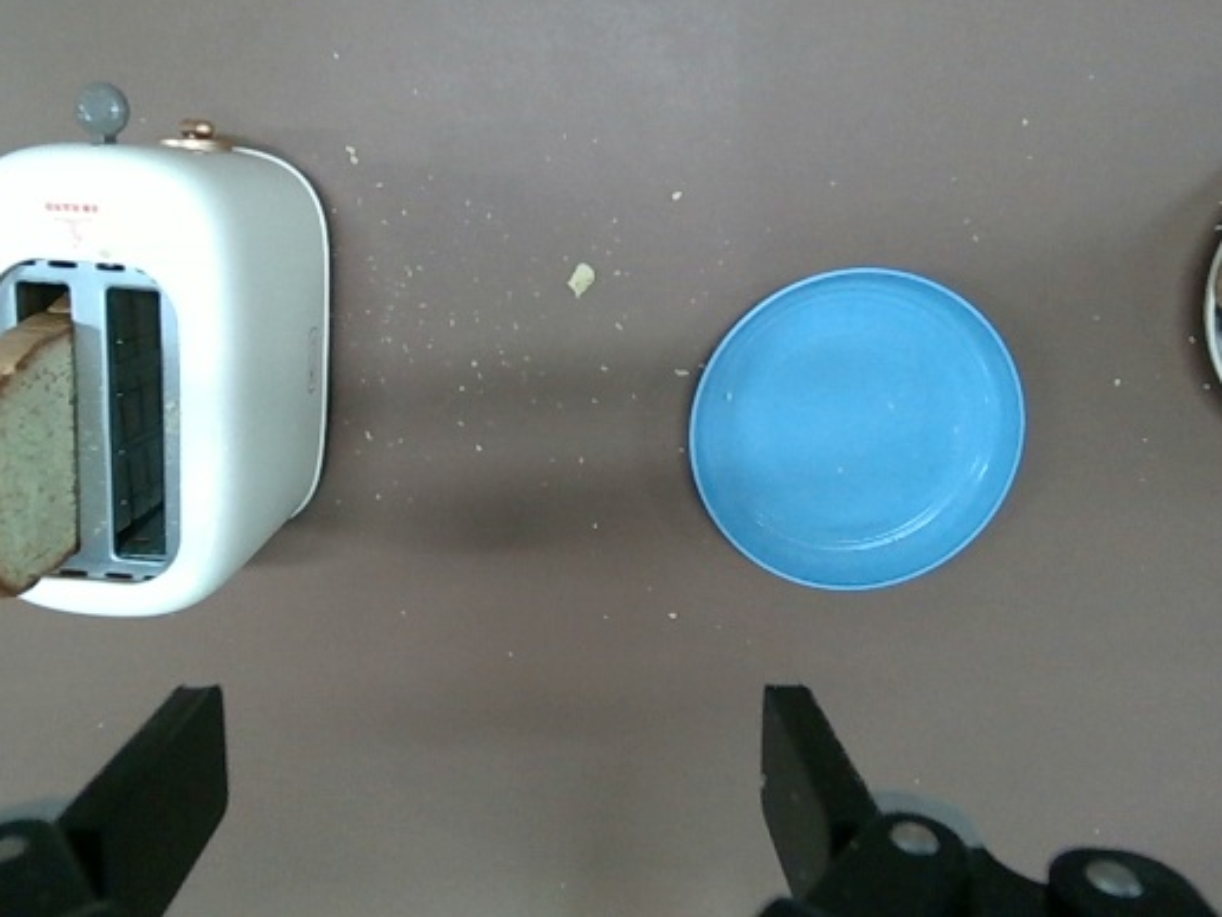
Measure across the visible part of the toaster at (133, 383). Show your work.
Actual size ≈ 21.8 cm
Edges: (133, 145), (133, 614)
Size in pixels = 614 − 145 = 469 px
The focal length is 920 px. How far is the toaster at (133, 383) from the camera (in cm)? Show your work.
Depth = focal length × actual size ÷ size in pixels = 920 × 21.8 ÷ 469 = 42.8 cm
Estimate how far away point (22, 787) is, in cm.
64.2
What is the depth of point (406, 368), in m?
0.57
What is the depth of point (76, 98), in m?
0.55
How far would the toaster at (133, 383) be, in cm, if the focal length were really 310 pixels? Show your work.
Depth = focal length × actual size ÷ size in pixels = 310 × 21.8 ÷ 469 = 14.4 cm
